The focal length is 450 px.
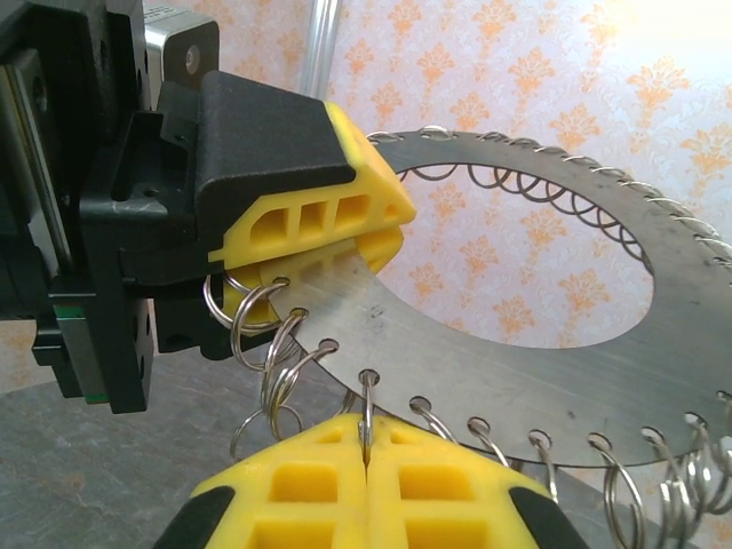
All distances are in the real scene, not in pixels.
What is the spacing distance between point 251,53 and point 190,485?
583 millimetres

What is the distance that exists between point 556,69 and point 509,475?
594mm

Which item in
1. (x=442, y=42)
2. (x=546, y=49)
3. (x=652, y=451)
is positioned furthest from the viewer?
(x=442, y=42)

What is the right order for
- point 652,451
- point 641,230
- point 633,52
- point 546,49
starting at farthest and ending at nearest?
1. point 546,49
2. point 633,52
3. point 641,230
4. point 652,451

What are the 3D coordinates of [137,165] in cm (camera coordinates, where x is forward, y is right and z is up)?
(9.9, -5.2, 2.4)

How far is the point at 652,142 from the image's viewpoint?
0.496 metres

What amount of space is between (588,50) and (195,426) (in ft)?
2.064

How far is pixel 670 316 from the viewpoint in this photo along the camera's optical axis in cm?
11.8

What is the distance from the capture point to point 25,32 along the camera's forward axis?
0.249 feet

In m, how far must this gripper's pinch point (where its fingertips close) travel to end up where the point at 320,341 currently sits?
0.023

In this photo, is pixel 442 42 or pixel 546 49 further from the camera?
pixel 442 42

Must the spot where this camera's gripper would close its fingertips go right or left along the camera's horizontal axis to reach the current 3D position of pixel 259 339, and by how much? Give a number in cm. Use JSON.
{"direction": "left", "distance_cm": 3.1}

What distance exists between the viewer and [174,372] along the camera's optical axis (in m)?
0.588

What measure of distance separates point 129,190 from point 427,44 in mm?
655

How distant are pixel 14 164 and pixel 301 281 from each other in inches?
2.38

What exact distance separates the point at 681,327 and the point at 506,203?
0.509m

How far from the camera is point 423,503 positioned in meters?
0.060

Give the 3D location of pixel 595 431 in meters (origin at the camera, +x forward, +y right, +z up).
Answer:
(0.086, 0.043, -0.031)

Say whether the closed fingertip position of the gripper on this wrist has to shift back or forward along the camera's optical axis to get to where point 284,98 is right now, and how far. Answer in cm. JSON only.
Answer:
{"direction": "forward", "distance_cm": 3.1}

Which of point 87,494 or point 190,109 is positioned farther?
point 87,494

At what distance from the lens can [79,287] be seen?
0.093 meters

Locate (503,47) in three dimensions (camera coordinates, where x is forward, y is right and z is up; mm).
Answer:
(583, 175, 293)

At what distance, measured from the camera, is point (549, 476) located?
0.257 feet

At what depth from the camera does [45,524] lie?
35.2 centimetres

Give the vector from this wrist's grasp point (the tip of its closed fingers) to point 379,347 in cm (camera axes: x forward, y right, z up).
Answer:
(0.4, 0.1, 1.9)

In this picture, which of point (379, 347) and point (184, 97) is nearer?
point (379, 347)

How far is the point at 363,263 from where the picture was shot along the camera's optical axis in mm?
120
